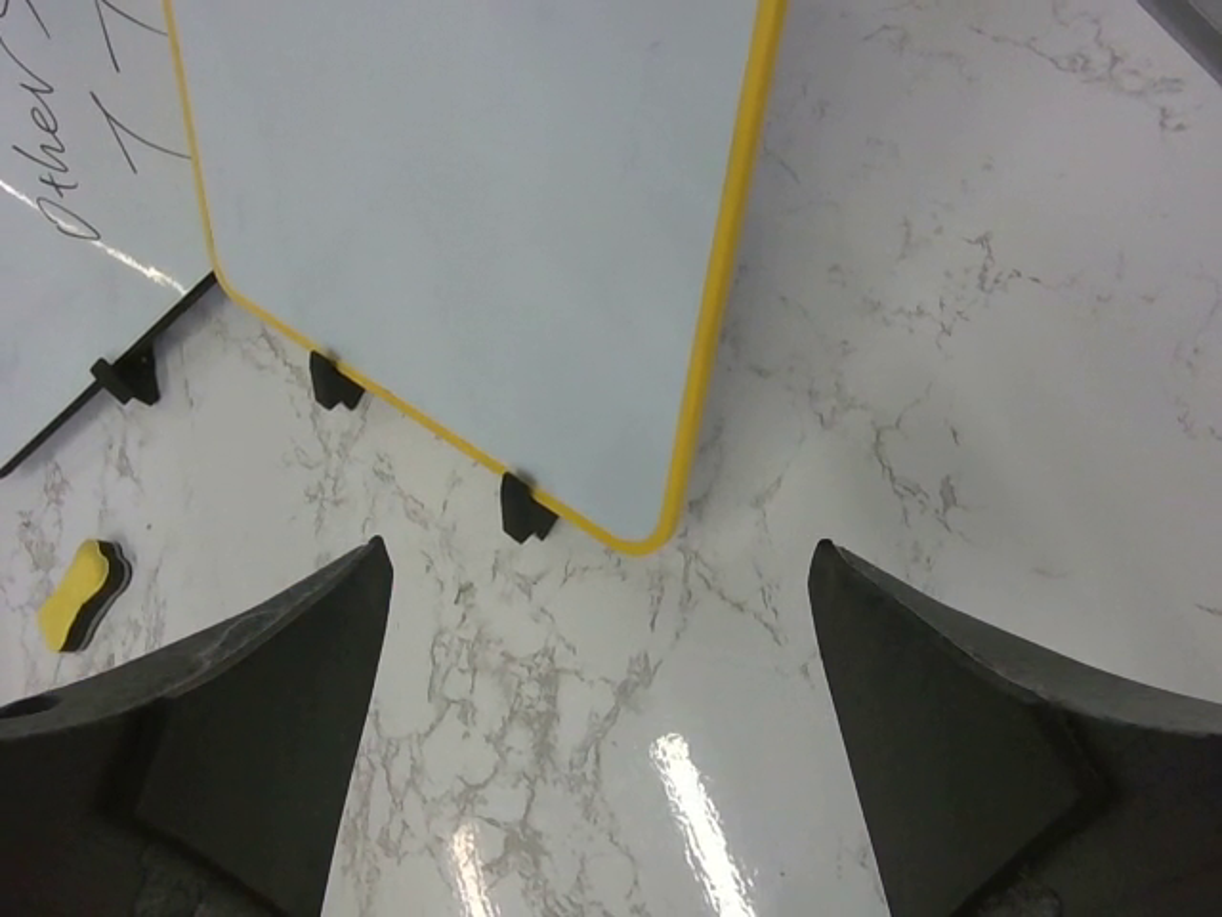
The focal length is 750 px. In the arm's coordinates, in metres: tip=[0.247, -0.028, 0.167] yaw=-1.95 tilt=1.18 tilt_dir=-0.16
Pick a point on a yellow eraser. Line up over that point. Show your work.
Yellow eraser: pixel (100, 572)
Going straight down, the gripper lands at: (791, 607)
Error right in the picture ≈ -0.425 m
Error up in the picture ≈ 0.034 m
Picture right, in the arm's axes = (cos(yaw), sin(yaw)) = (cos(-1.95), sin(-1.95)) = (-0.370, -0.929)
Picture up, in the arm's axes = (-sin(yaw), cos(yaw)) = (0.929, -0.370)
Move = error right × picture right + error up × picture up = -0.425 × (-0.370, -0.929) + 0.034 × (0.929, -0.370) = (0.189, 0.382) m
Target = tip + move = (0.247, -0.028) + (0.189, 0.382) = (0.436, 0.354) m
Distance to move = √(0.189² + 0.382²) = 0.426 m
Already lined up (within 0.02 m)? 0.426 ≥ 0.02, so no
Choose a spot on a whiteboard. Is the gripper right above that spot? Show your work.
Whiteboard: pixel (464, 195)
Going straight down, the gripper lands at: (791, 607)
Error right in the picture ≈ -0.088 m
Error up in the picture ≈ 0.149 m
Picture right, in the arm's axes = (cos(yaw), sin(yaw)) = (cos(-1.95), sin(-1.95)) = (-0.370, -0.929)
Picture up, in the arm's axes = (-sin(yaw), cos(yaw)) = (0.929, -0.370)
Move = error right × picture right + error up × picture up = -0.088 × (-0.370, -0.929) + 0.149 × (0.929, -0.370) = (0.171, 0.027) m
Target = tip + move = (0.247, -0.028) + (0.171, 0.027) = (0.418, -0.001) m
Distance to move = √(0.171² + 0.027²) = 0.173 m
Lined up (within 0.02 m)? 0.173 ≥ 0.02, so no
